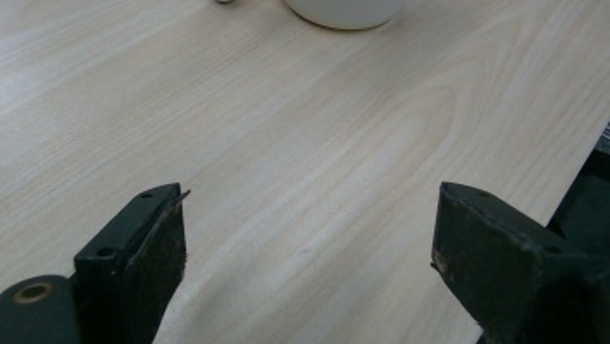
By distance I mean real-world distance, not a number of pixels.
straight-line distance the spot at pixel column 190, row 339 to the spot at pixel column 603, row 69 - 236 mm.
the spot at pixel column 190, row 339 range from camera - 112 mm.
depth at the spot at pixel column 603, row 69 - 204 mm.
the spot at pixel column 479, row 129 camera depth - 172 mm.
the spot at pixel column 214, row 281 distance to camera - 123 mm.
